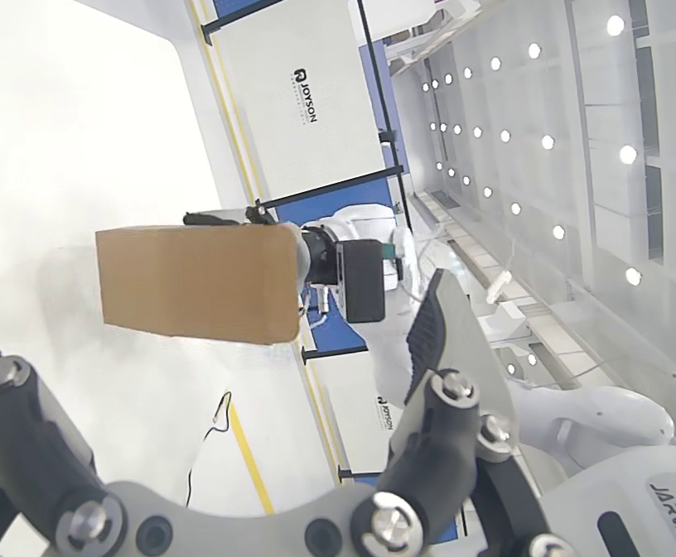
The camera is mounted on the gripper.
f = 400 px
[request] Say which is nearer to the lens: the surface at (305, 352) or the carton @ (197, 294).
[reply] The carton @ (197, 294).
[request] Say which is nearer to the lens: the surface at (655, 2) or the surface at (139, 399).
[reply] The surface at (139, 399).
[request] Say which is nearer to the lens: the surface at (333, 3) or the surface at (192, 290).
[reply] The surface at (192, 290).
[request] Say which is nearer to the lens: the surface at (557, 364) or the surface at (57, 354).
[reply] The surface at (57, 354).
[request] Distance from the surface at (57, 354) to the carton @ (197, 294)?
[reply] Approximately 0.14 m.
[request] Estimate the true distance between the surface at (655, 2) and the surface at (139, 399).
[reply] Approximately 5.52 m.
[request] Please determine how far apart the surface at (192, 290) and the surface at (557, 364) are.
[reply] Approximately 6.95 m.
